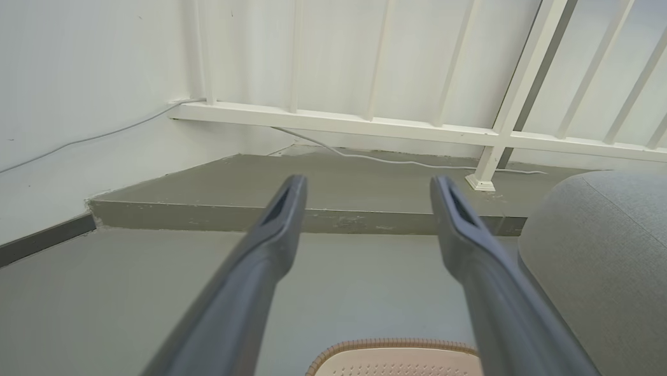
For the spot at <25, 101> versus the spot at <491, 251>, the deeper object is the spot at <25, 101>.
Between the spot at <291, 371> and the spot at <363, 323>, the one that comes first in depth is the spot at <291, 371>.
Relative to the camera, the spot at <419, 229> sits at a depth of 32.1 inches.
The camera is separated from the spot at <432, 65> by 37.4 inches.
The scene depth at the spot at <80, 297> is 23.3 inches.
From the spot at <432, 65> to the spot at <363, 323> it is 30.6 inches.
Measured point to point, the spot at <291, 371> and the spot at <419, 229> are 17.9 inches apart.
